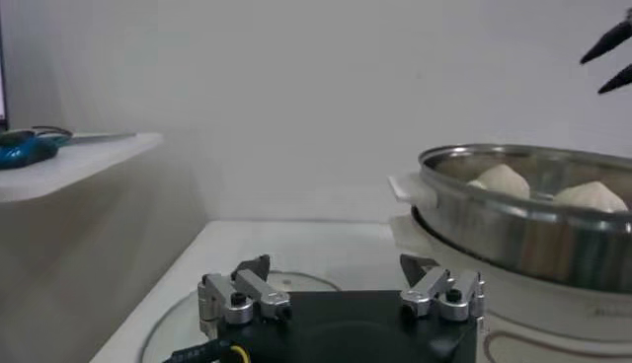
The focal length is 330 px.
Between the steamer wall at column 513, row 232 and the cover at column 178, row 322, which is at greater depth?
The cover
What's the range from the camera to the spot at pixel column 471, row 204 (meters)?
Approx. 0.316 m
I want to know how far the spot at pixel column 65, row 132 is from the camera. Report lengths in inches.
Approx. 25.0 in
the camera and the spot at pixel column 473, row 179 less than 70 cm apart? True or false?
True
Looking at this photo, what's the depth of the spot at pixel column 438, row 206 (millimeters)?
Approx. 356 mm
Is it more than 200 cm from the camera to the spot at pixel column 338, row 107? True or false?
False
